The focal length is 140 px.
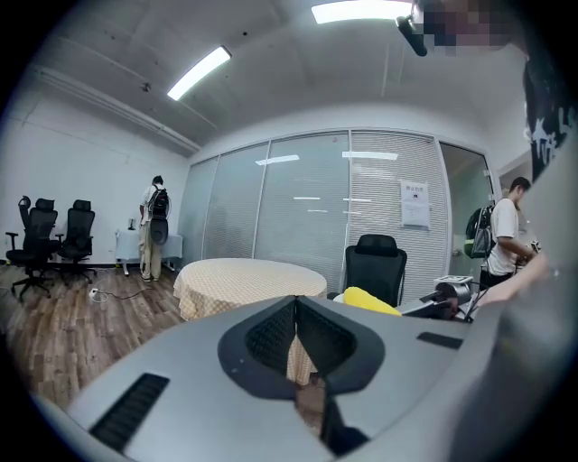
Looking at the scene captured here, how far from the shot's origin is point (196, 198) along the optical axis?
2.31m

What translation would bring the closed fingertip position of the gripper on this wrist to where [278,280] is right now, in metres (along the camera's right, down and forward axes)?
(-0.085, 0.258, 0.717)

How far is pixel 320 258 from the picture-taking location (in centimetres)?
142.1

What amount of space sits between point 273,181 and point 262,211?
1.372 feet

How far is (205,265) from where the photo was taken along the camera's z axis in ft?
2.93

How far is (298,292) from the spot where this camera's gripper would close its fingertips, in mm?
603

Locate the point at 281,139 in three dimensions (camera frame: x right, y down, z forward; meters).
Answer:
(-0.137, -1.321, 1.747)

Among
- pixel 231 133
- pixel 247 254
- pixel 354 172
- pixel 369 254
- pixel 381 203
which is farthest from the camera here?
pixel 231 133

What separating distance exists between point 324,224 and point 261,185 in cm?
99.8

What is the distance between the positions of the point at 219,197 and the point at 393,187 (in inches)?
94.35

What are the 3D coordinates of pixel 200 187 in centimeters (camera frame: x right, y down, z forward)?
(-173.7, -84.7, 229.4)

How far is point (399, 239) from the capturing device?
45.30 inches

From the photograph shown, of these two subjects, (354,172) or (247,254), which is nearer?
(354,172)

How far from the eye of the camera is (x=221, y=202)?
2023 millimetres

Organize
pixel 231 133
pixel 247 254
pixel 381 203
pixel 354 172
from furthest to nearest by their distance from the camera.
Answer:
pixel 231 133 > pixel 247 254 > pixel 354 172 > pixel 381 203

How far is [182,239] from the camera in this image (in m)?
2.37

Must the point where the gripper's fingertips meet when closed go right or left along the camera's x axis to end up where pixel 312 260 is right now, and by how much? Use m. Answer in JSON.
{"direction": "right", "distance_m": 0.222}

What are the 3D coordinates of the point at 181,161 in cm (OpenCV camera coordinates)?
(-252.0, -160.9, 243.0)

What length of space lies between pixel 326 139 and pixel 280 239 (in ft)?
4.58

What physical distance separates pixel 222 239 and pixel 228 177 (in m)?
1.01

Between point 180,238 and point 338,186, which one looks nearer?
point 338,186

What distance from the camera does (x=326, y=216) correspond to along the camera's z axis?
1440 mm

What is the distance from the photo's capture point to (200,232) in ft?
7.10

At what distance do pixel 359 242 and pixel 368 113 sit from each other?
1.73m

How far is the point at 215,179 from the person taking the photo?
2155 millimetres

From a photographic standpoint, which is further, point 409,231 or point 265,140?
point 265,140

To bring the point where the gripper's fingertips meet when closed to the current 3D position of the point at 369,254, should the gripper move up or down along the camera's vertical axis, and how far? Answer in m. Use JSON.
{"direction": "down", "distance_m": 0.147}
